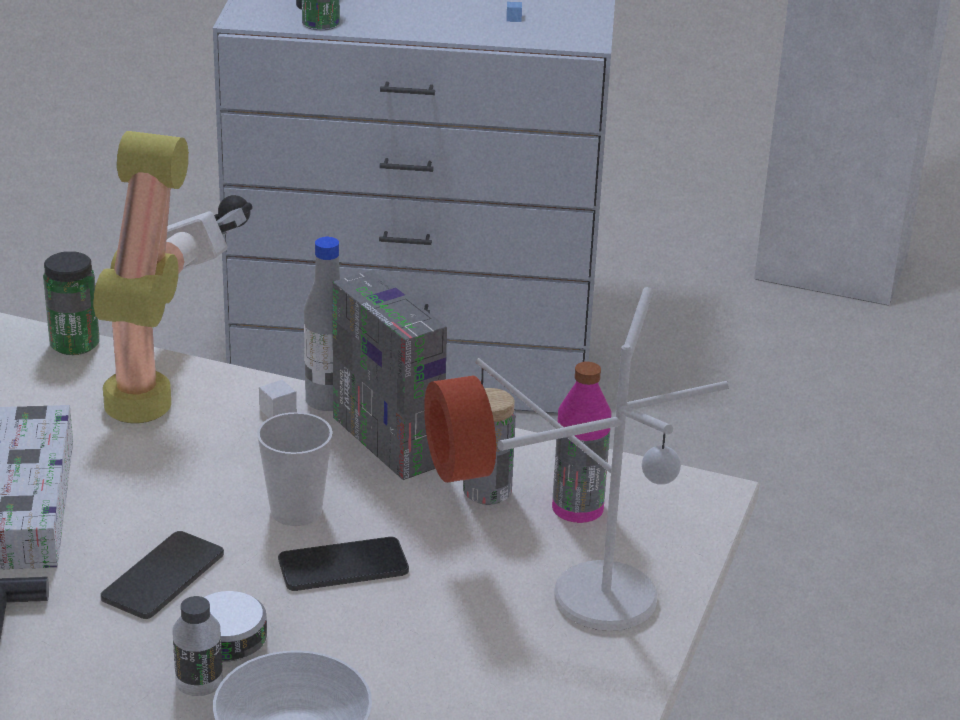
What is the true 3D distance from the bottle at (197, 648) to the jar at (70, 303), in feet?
About 2.3 feet.
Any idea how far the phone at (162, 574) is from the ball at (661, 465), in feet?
About 2.0 feet.
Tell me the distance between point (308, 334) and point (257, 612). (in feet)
About 1.6 feet.
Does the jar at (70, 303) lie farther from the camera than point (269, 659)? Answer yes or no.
Yes.
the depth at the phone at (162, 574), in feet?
About 7.2 feet.
